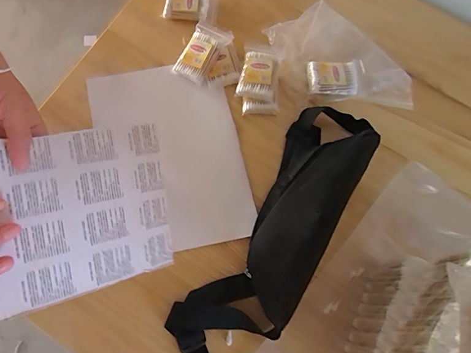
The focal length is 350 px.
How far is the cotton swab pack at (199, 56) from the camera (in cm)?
57.1
